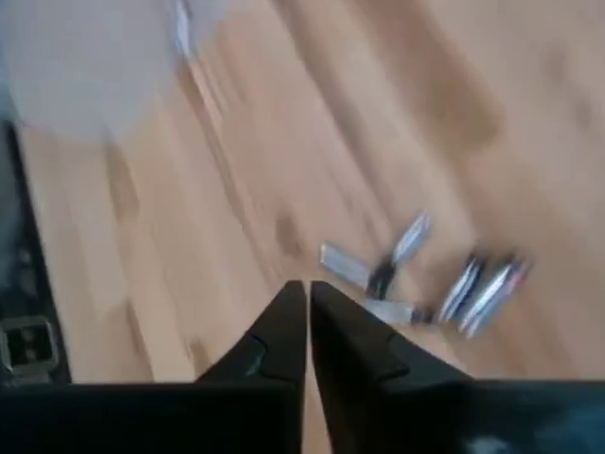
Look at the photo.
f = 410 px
Between the surface at <403, 56> and the surface at <296, 386>, what's closest to the camera?
A: the surface at <403, 56>
B: the surface at <296, 386>
B: the surface at <296, 386>
Depth of the surface at <574, 133> from the viewer?
A: 237 mm
B: 424 mm
C: 132 mm
A: 237 mm
depth from camera for the surface at <409, 186>
A: 268 mm
B: 101 mm
C: 164 mm
D: 438 mm
A: 268 mm
Estimate depth: the surface at <581, 285>.
A: 52 mm
B: 227 mm
C: 109 mm
B: 227 mm
Depth to the surface at <390, 124>, please.
A: 552 mm
B: 140 mm
C: 278 mm
D: 1098 mm
C: 278 mm
Tell me the distance between the surface at <115, 314> and the surface at <581, 285>.
A: 746 mm
B: 1623 mm
C: 343 mm
D: 158 mm
C: 343 mm
So how far is the surface at <390, 124> from the surface at <296, 386>?
A: 172 mm
B: 246 mm
C: 120 mm
D: 351 mm
B: 246 mm
